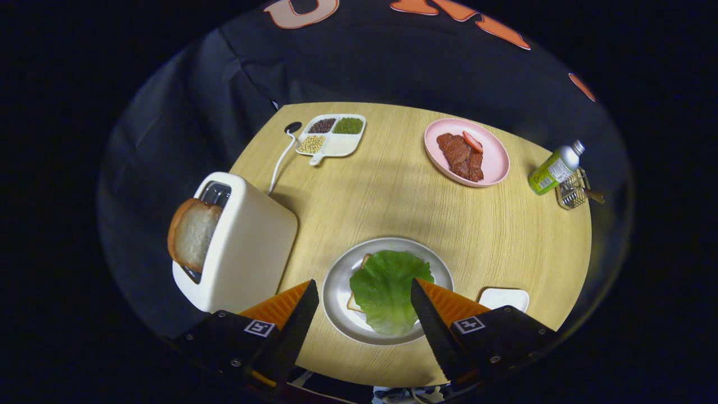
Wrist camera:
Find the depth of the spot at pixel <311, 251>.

roughly 12.4 inches

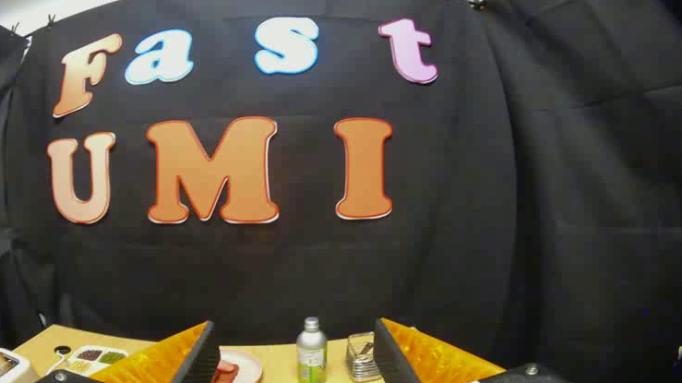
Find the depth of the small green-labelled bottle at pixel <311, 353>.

roughly 20.0 inches

